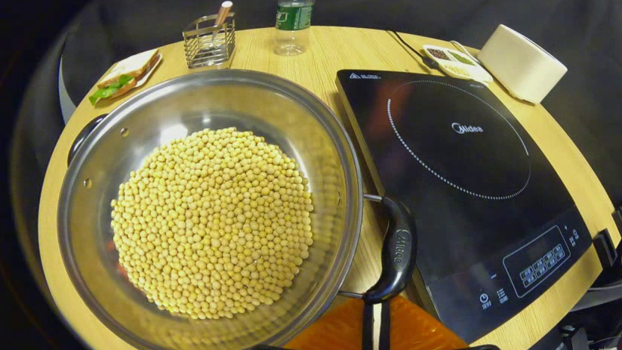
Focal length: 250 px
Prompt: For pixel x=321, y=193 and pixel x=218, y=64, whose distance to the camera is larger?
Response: Pixel x=218, y=64

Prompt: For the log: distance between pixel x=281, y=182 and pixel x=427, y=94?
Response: 20.5 cm

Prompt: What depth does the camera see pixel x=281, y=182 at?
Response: 20.9 cm

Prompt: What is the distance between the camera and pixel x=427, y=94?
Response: 24.7 cm

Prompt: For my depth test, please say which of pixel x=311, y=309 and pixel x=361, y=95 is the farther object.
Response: Pixel x=361, y=95

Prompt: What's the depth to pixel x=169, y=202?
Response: 18.8 cm

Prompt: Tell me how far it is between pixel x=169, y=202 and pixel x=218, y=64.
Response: 26.3 cm

